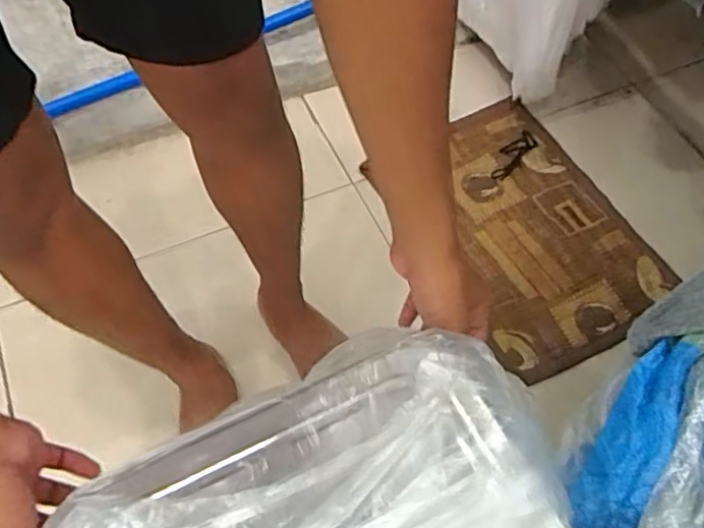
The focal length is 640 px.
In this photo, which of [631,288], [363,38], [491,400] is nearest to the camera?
[363,38]

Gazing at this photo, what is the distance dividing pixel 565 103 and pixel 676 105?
212mm

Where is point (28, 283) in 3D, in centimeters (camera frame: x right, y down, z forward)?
(-30.9, 2.1, 64.8)

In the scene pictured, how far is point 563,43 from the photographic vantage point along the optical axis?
3.407 ft

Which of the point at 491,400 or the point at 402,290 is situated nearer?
the point at 491,400

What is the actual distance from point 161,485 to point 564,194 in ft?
2.873

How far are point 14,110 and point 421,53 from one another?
34.4 centimetres

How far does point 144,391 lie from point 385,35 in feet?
2.399

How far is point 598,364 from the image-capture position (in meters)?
0.878

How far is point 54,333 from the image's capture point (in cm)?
96.0

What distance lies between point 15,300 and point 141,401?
23.0 centimetres

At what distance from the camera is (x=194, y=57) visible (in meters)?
0.576

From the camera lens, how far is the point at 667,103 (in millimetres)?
1226

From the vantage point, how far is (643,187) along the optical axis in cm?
115.9

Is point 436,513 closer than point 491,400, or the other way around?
point 436,513

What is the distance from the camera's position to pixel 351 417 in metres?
0.420

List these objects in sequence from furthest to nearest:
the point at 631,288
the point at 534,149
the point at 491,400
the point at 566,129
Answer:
the point at 566,129, the point at 534,149, the point at 631,288, the point at 491,400

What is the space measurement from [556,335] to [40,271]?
0.689 metres

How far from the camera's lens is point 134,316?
28.90 inches

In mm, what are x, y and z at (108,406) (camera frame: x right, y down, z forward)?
(-344, 205, 928)

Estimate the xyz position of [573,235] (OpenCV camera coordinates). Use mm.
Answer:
(370, -47, 1038)

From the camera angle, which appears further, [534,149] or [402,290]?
[534,149]

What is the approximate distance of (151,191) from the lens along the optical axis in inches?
45.29
